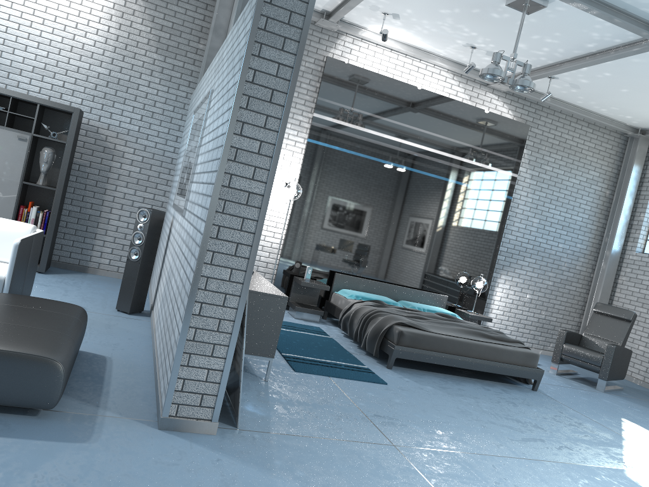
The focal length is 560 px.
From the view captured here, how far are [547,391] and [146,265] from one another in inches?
184

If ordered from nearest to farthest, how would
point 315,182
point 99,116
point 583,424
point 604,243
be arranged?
point 583,424, point 99,116, point 315,182, point 604,243

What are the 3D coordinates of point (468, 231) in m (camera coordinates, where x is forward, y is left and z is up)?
(8.55, -2.19, 0.19)

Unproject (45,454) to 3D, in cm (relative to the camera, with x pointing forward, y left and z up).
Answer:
(253, 126, -95)

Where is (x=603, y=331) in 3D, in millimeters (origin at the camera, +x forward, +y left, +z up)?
(7947, -3947, -1250)

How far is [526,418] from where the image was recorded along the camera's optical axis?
16.8ft

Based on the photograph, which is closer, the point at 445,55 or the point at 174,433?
the point at 174,433

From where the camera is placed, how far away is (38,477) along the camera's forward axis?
7.69 feet

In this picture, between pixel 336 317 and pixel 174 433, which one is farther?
pixel 336 317

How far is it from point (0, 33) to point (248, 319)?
492 cm

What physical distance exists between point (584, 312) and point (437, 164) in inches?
152

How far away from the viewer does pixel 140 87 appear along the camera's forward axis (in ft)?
23.1

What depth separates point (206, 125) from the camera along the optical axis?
4262 millimetres

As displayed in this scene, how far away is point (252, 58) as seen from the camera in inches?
119

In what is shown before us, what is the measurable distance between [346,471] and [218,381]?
865 millimetres

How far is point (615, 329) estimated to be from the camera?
7.88 meters

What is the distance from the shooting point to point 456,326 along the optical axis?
21.7ft

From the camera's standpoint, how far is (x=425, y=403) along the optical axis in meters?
4.81

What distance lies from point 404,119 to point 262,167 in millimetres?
5323

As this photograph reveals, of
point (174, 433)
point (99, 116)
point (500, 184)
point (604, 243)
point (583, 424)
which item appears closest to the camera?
point (174, 433)

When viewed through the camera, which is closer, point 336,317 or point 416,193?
point 336,317

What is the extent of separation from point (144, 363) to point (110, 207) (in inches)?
139

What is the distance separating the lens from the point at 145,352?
14.4ft
